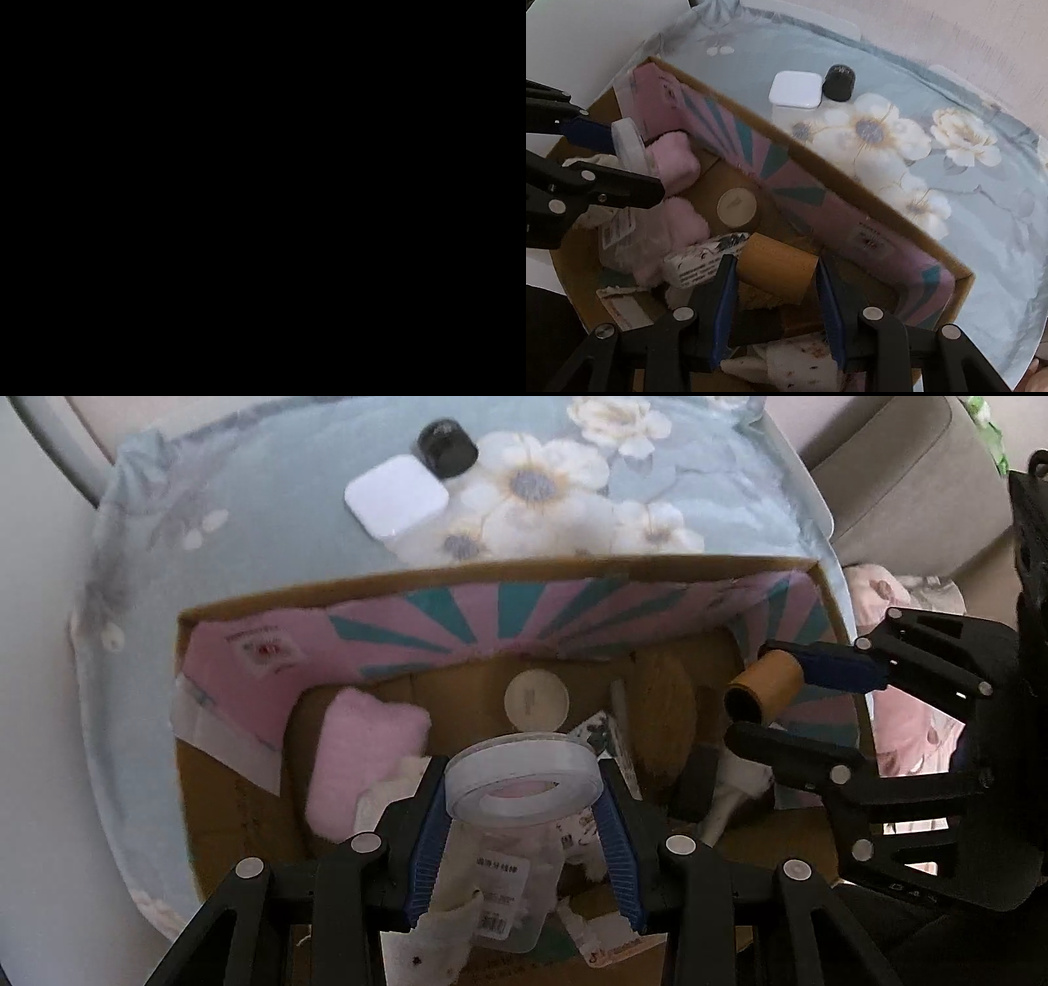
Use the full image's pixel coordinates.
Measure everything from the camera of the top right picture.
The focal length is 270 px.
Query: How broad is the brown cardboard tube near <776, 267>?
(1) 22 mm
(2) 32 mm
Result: 1
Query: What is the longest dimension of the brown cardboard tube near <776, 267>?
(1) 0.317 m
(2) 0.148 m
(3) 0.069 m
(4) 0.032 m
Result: 4
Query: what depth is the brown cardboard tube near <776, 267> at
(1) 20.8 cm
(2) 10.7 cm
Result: 2
